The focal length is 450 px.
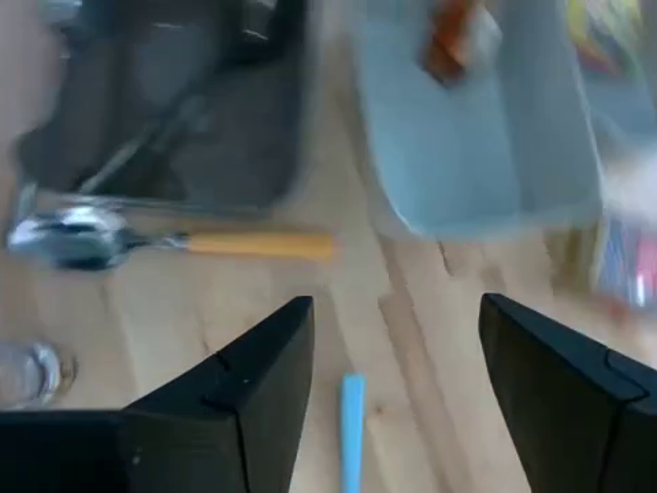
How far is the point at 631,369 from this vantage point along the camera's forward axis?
0.212 ft

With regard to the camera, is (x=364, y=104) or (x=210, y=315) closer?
(x=210, y=315)

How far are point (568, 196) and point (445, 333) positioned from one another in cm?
12.7

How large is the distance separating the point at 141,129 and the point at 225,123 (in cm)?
5.5

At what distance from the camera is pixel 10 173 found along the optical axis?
0.296 m

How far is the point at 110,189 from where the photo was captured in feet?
0.983

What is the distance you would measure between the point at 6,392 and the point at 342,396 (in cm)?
18.1

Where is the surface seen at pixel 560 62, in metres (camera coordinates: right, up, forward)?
(0.151, 0.120, 0.277)

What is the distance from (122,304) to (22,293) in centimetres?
5.8

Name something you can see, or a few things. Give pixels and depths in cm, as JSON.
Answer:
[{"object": "blue spoon handle", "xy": [351, 425], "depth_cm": 29.4}]

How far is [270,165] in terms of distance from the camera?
32.0 cm

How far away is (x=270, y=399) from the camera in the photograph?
7.1 centimetres

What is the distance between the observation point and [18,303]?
287mm

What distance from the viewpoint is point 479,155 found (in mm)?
341

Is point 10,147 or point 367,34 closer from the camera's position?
point 10,147

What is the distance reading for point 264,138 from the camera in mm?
322

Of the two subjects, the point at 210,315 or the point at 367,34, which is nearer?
the point at 210,315

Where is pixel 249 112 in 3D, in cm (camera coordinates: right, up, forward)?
(-5.5, 9.5, 32.3)
